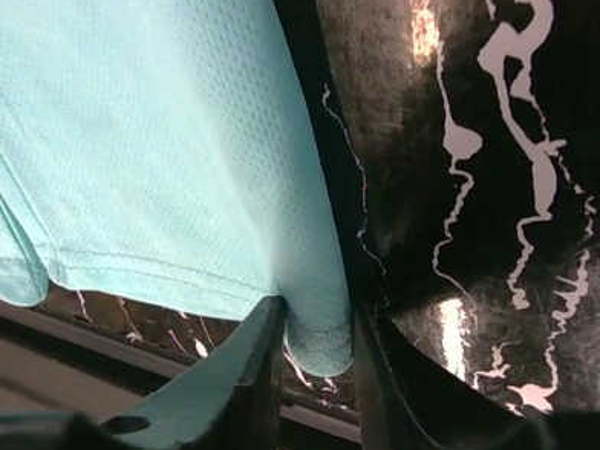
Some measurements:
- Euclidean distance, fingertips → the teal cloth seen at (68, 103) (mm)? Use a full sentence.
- Right now, the teal cloth is 79 mm from the gripper tips.
